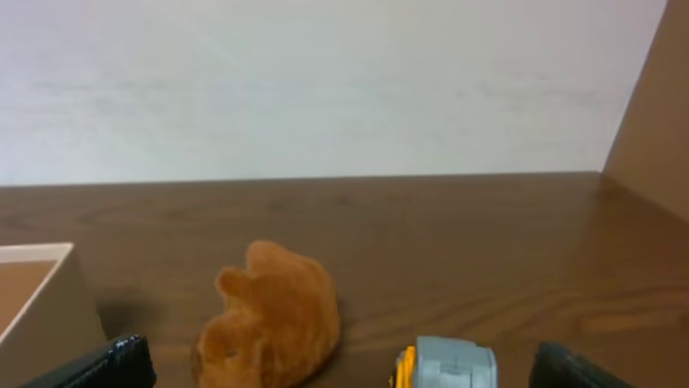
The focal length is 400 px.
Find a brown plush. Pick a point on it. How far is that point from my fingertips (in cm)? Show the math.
Where the fingertips would meet: pixel (334, 370), depth ~ 9.5 cm
Brown plush: pixel (273, 318), depth ~ 26.3 cm
Ahead = object depth - fingertip depth = 26.3 - 9.5 = 16.8 cm
Right of the fingertips ~ -4.0 cm
Down from the fingertips ~ 2.8 cm
Total distance = sqrt(ahead**2 + right**2 + down**2) = sqrt(16.8**2 + (-4.0)**2 + 2.8**2) = 17.5 cm
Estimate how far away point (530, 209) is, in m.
0.56
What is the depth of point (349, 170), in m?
0.63
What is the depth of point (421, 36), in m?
0.55
